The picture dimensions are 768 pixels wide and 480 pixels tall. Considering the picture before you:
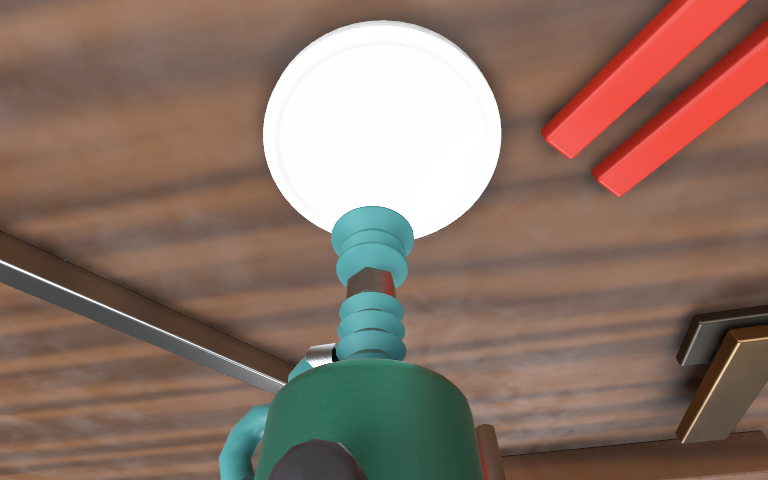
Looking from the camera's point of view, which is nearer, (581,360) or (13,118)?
(13,118)

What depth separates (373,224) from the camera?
116 mm

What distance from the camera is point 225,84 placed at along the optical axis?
171 millimetres

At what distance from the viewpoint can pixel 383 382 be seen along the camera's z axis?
67 millimetres

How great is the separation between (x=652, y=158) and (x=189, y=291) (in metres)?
0.26

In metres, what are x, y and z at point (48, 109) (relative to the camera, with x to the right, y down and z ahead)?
(-0.144, -0.056, 0.177)

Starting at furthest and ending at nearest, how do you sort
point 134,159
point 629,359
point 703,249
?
point 629,359 > point 703,249 > point 134,159

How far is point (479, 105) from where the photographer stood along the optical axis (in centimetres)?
17.1

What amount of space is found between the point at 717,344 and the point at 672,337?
0.02 meters

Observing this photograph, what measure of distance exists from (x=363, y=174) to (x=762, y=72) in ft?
0.54

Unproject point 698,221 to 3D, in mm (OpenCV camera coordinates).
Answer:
(168, -10, 221)

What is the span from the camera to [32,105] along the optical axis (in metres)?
0.18

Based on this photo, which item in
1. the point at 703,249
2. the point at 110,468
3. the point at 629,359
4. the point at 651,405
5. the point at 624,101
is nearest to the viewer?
the point at 624,101

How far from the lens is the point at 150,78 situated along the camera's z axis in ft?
0.56

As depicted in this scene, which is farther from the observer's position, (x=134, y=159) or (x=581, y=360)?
(x=581, y=360)

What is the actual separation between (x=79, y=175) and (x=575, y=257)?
26.2 centimetres

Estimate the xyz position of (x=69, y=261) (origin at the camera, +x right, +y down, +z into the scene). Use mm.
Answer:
(-178, 12, 234)

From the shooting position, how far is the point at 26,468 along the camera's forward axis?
1.358 ft

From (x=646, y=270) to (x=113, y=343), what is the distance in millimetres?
347

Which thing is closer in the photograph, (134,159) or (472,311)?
(134,159)

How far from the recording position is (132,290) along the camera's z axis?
25.0 centimetres

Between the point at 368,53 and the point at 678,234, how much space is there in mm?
194

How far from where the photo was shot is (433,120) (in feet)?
0.57
